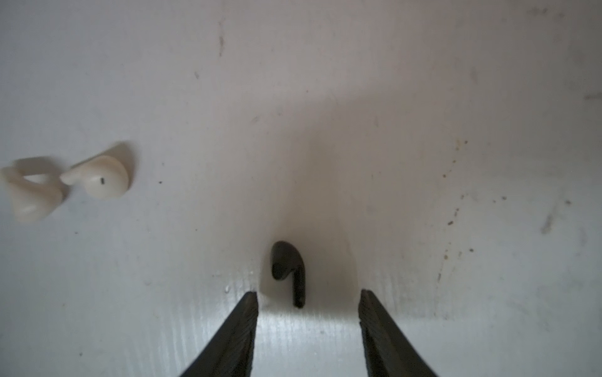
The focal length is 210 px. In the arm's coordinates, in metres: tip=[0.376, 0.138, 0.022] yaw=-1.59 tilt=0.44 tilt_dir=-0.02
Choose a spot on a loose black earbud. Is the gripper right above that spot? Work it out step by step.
Loose black earbud: at (289, 267)
Going straight down, the gripper lands at: (306, 291)
Gap right in the picture ≈ -0.008 m
Gap up in the picture ≈ 0.012 m
Picture right, in the arm's axes = (cos(yaw), sin(yaw)) = (cos(-1.59), sin(-1.59)) = (-0.019, -1.000)
Picture up, in the arm's axes = (-sin(yaw), cos(yaw)) = (1.000, -0.019)
Move = gap right × picture right + gap up × picture up = -0.008 × (-0.019, -1.000) + 0.012 × (1.000, -0.019) = (0.012, 0.008) m
Goal = tip + move = (0.376, 0.138) + (0.012, 0.008) = (0.388, 0.146) m
Distance to move = √(0.012² + 0.008²) = 0.014 m
Lined up (within 0.02 m)? 0.014 < 0.02, so yes
